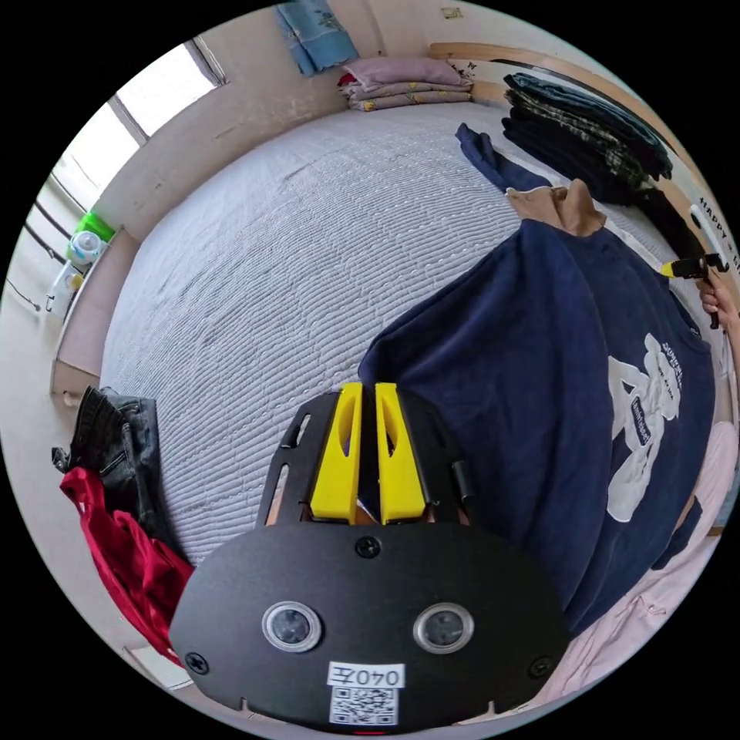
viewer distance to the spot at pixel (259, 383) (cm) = 22.6
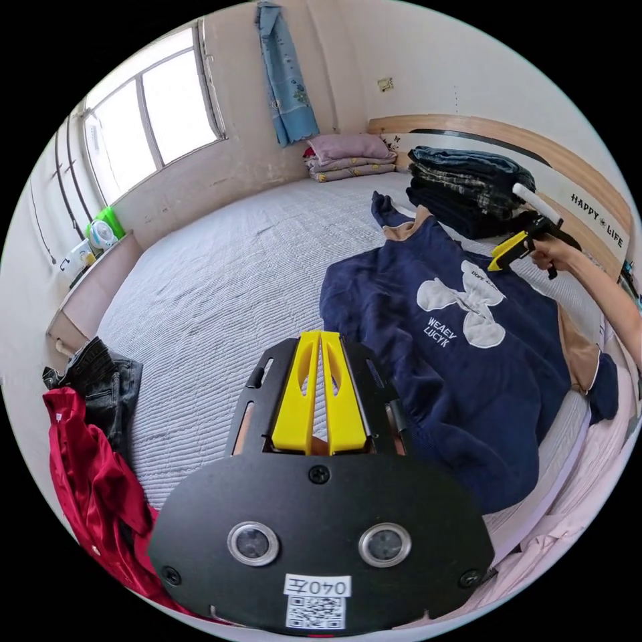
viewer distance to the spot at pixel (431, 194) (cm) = 51.5
